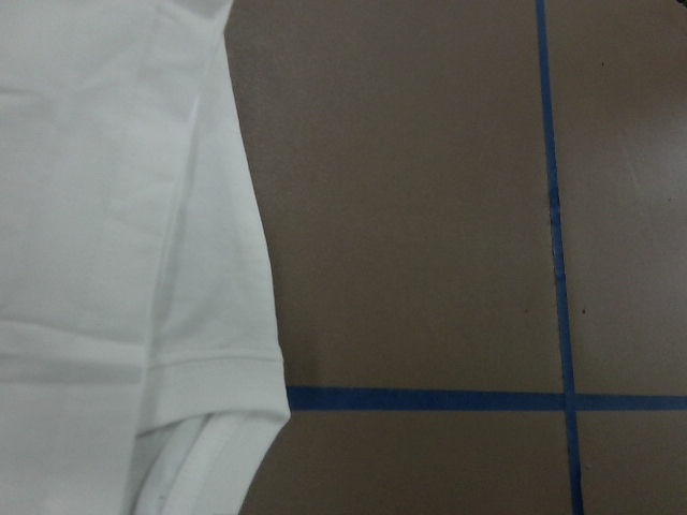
Input: How big is the depth gap between the spot at pixel (480,178) and the spot at pixel (159,176)? Tell me briefly.
Output: Something like 10.5 centimeters.
Input: Between the spot at pixel (208,153) and the spot at pixel (654,366), what's closest to the camera? Tell me briefly.
Output: The spot at pixel (208,153) is in front.
Input: So how far is the spot at pixel (480,178) from the spot at pixel (429,472)? Tell me briefly.
Output: Somewhere around 16.9 centimeters.
Input: Depth to the spot at pixel (429,472), please. Tell me briefly.
Output: Its depth is about 23.9 centimeters.
Input: Looking at this photo, what's the depth of the spot at pixel (245,245)? Tell me briefly.
Output: About 21.0 centimeters.
Input: How far is the spot at pixel (83,153) from me, looking through this camera? Tell me briefly.
Output: Around 18.3 centimeters.
